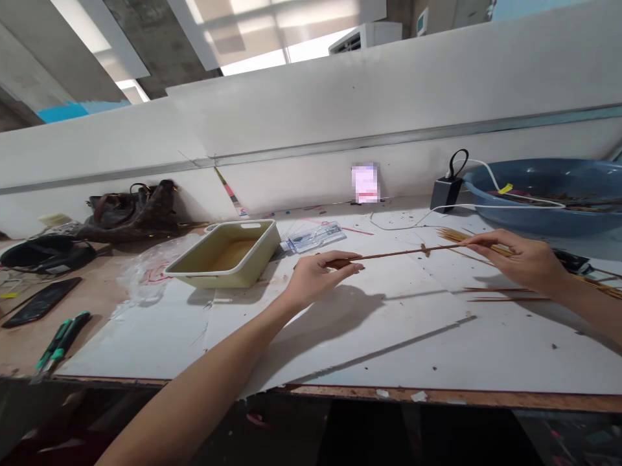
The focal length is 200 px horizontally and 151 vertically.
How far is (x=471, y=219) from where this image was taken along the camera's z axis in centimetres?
55.3

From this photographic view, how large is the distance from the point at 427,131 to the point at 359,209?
1.162 feet

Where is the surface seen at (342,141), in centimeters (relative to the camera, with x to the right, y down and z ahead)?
(9.8, -37.1, 60.7)

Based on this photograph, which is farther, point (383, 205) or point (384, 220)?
point (383, 205)

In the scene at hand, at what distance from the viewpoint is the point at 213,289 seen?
1.674ft

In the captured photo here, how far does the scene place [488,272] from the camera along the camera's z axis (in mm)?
386

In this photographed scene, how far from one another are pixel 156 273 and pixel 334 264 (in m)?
0.562

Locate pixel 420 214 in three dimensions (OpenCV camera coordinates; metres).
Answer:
(0.361, -0.083, 0.629)

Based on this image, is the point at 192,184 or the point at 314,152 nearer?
the point at 314,152

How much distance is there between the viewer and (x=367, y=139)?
56.3 centimetres

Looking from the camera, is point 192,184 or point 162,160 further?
point 192,184

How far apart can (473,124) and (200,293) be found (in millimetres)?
905

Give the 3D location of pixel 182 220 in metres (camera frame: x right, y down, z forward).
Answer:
(-0.597, -0.078, 0.997)

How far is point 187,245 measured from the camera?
612mm

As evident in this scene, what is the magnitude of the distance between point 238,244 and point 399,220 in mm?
523

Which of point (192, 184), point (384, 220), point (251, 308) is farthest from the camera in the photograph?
point (192, 184)

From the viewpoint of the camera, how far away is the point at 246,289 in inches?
18.68

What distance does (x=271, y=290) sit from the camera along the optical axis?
0.456 meters

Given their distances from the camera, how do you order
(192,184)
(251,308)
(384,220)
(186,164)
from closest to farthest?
1. (251,308)
2. (384,220)
3. (186,164)
4. (192,184)

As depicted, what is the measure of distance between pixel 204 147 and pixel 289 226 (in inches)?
16.68

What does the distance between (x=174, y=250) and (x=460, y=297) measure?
69.8 centimetres

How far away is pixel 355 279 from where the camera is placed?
43.0 cm

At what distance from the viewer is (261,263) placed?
0.511m
